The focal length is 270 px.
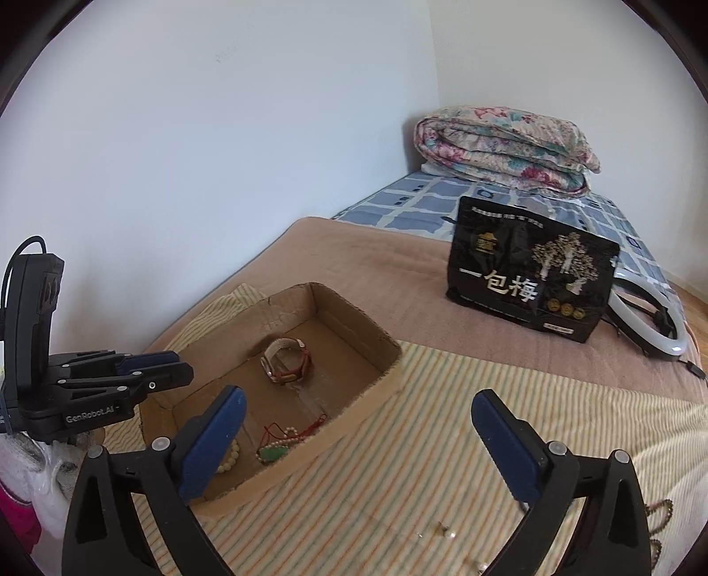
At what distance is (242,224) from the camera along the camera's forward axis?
0.494 metres

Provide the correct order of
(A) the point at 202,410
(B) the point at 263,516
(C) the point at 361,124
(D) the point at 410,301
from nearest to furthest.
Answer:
(B) the point at 263,516
(A) the point at 202,410
(D) the point at 410,301
(C) the point at 361,124

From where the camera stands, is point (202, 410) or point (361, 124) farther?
point (361, 124)

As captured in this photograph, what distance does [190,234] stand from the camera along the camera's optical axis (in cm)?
40.3

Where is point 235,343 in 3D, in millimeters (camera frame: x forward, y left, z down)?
(306, 147, 43)

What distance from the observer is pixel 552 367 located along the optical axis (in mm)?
269

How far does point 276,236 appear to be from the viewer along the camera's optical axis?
58.2 centimetres

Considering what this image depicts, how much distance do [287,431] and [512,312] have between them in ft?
1.032

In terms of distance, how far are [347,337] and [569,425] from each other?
0.928ft

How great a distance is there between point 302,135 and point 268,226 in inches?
9.21

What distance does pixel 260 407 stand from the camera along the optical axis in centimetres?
27.1

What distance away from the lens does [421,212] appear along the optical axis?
26.32 inches

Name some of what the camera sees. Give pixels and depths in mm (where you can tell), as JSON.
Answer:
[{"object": "red-strapped watch", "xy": [286, 360], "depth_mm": 313}, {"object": "black snack bag", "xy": [529, 284], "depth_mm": 301}, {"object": "cream bead bracelet", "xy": [228, 455]}, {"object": "white ring light", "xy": [651, 324]}, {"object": "shallow cardboard box", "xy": [390, 355]}]

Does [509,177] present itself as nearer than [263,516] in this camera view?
No

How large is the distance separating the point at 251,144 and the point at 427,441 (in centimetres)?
56.6

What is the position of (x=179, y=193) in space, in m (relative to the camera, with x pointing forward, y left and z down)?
(0.357, 0.297, -0.191)

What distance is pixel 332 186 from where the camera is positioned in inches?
26.96

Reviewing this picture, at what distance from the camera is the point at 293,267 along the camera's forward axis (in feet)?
1.608
